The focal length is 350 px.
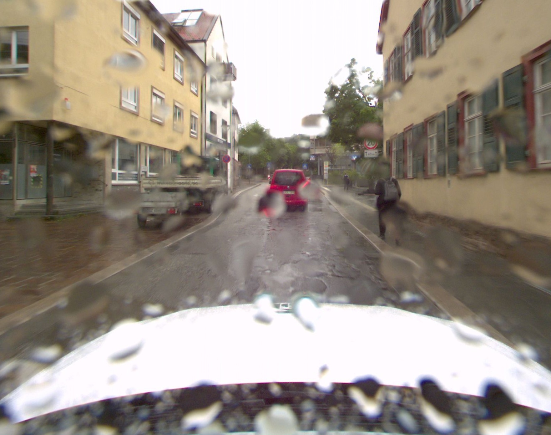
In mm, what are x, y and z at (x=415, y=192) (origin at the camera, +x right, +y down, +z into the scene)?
(4101, -758, 10055)

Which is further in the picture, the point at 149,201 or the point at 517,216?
the point at 149,201

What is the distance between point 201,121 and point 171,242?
19734 mm

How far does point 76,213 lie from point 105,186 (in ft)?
7.33

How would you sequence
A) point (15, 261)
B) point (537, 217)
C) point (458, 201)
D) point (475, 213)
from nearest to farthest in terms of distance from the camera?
point (15, 261), point (537, 217), point (475, 213), point (458, 201)

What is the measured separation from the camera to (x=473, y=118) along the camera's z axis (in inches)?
260

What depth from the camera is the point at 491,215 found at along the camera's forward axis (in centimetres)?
592

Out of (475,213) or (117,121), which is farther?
(117,121)

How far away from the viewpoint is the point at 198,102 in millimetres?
26338

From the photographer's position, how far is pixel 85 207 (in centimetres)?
1358

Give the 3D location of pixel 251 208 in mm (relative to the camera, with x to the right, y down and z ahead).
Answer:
(-1076, -486, 15863)

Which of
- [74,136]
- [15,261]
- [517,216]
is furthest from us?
[74,136]

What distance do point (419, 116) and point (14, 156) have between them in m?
16.4

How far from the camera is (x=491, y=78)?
5601mm

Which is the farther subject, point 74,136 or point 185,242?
point 74,136

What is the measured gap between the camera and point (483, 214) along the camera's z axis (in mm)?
6195

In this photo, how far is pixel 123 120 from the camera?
52.1ft

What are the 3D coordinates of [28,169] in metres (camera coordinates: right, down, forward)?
(-8.99, -1.78, 12.71)

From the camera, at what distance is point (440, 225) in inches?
319

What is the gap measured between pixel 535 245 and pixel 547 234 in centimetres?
25

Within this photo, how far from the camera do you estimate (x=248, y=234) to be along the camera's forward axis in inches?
360

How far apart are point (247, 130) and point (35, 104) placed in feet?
205

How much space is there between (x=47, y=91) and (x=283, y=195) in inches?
364
